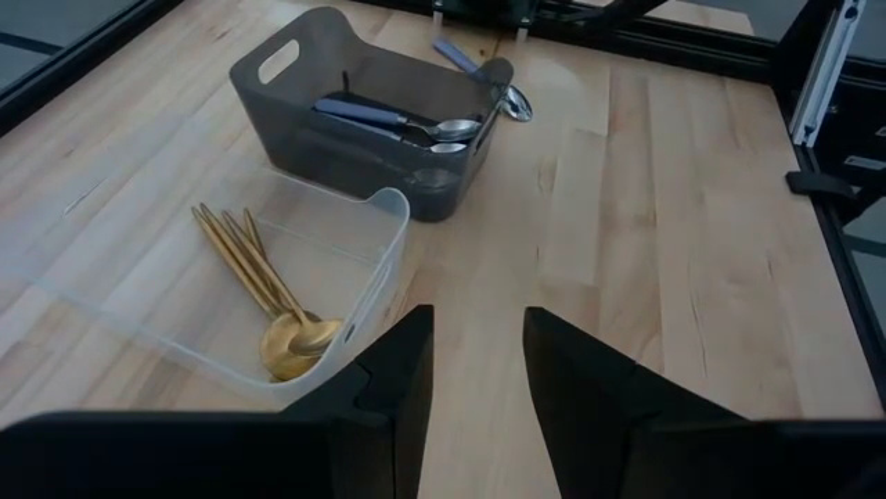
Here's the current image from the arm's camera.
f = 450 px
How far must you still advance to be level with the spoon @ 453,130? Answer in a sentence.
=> In the pointing direction, the distance still to close between the jaws and the spoon @ 453,130 is 32.5 cm.
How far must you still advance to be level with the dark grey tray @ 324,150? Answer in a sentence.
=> In the pointing direction, the distance still to close between the jaws and the dark grey tray is 25.7 cm.
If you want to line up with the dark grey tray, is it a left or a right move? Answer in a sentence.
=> Relative to the end effector, the dark grey tray falls on the left.
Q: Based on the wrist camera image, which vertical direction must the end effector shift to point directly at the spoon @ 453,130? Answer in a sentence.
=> In image space, the end effector points at the spoon @ 453,130 after moving up.
